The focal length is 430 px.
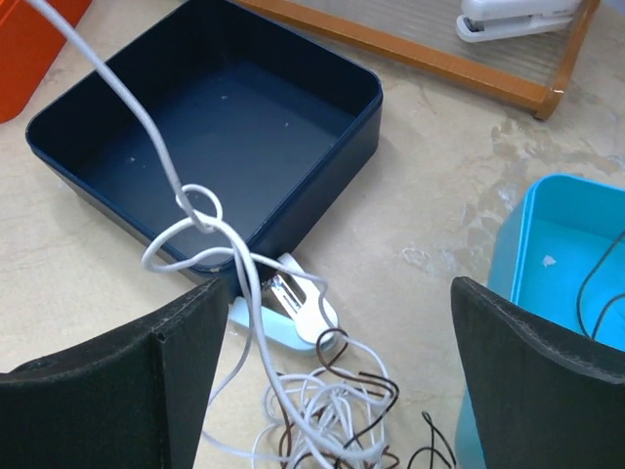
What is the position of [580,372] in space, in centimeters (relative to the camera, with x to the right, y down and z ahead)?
(4.4, 2.3, 6.6)

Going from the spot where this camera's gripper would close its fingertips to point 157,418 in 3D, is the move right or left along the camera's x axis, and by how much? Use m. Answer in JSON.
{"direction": "left", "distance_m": 0.043}

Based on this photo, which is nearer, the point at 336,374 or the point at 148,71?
the point at 336,374

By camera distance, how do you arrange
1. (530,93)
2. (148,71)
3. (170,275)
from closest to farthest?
(170,275) < (530,93) < (148,71)

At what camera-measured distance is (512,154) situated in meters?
0.331

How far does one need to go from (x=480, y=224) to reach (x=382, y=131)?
111mm

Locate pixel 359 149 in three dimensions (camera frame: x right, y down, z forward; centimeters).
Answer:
(3.5, -6.1, 30.8)

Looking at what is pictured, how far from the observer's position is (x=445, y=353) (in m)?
0.266

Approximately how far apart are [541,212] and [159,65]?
319 mm

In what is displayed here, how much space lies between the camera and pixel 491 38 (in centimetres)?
35.6

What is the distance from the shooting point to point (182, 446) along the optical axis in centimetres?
10.9

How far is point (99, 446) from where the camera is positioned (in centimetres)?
7.4

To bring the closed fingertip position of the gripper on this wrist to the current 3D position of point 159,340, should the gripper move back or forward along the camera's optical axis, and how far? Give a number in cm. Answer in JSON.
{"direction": "back", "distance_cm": 5.3}

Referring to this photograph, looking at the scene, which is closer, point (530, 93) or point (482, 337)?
point (482, 337)

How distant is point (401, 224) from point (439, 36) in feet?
0.646

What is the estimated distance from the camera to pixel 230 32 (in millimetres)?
373

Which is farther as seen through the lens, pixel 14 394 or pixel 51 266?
pixel 51 266

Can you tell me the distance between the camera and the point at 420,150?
1.109 feet

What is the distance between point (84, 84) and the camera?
1.018 ft

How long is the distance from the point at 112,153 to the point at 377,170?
0.698ft

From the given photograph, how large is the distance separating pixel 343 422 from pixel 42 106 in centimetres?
36.3

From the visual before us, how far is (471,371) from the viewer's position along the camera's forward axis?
0.123 meters

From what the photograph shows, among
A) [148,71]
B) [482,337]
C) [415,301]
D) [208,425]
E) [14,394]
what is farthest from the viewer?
[148,71]

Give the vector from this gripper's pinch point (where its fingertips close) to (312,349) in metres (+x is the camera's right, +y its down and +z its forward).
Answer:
(-0.009, 0.051, 0.104)

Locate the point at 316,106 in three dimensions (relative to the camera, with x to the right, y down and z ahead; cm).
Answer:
(0.4, -10.8, 36.2)

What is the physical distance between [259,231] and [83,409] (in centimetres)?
18.1

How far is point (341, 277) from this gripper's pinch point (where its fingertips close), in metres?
0.146
